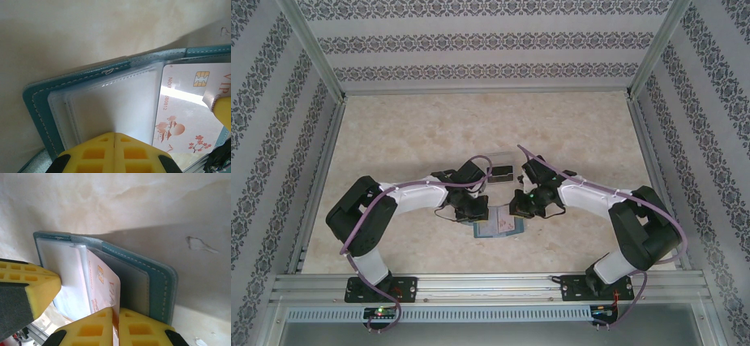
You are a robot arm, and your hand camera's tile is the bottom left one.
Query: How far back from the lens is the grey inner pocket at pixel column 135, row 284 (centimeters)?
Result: 9.6 cm
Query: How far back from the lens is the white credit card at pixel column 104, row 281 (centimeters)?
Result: 9.7 cm
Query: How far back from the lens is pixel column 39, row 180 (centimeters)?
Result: 12.2 cm
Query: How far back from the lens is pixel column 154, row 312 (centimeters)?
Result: 9.5 cm
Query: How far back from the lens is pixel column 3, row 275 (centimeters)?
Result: 11.4 cm
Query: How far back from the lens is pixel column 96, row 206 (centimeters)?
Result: 10.2 cm
